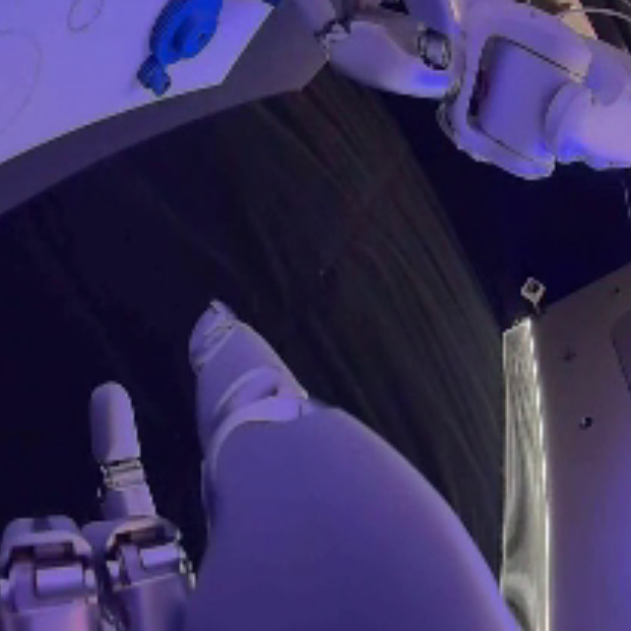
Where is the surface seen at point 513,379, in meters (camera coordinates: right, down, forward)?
(1.257, 0.255, 2.502)

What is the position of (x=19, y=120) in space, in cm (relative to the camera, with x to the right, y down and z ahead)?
(-16.4, -10.6, 20.2)

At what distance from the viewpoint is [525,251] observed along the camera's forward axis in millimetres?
2764

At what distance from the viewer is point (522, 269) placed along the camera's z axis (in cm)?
281.5

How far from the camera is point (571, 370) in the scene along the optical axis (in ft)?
7.356

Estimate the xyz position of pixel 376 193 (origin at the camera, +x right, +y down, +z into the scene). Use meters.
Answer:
(0.264, -0.422, 1.798)

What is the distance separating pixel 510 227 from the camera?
2724mm

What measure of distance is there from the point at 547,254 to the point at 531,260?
0.371ft

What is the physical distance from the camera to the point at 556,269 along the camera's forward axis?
9.017 feet

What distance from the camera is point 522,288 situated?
9.381ft

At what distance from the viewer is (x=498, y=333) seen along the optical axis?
284.1cm

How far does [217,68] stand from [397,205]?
1.657 m

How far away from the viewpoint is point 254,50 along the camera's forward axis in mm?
459

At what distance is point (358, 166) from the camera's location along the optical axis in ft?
5.766
